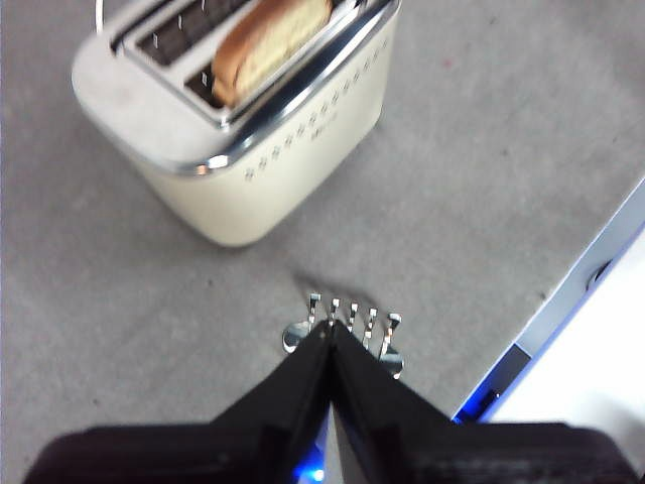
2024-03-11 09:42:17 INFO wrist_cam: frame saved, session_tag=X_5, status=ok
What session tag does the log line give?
X_5
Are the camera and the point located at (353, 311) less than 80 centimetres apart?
yes
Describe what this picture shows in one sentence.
A black gripper points at a small cluster of shiny metal pieces on a grey surface, near a cream toaster with a piece of bread in one slot.
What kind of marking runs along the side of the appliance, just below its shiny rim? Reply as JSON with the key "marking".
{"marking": "a row of small repeated marks"}
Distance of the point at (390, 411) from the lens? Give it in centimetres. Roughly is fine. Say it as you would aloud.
eight centimetres
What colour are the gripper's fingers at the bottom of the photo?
Black
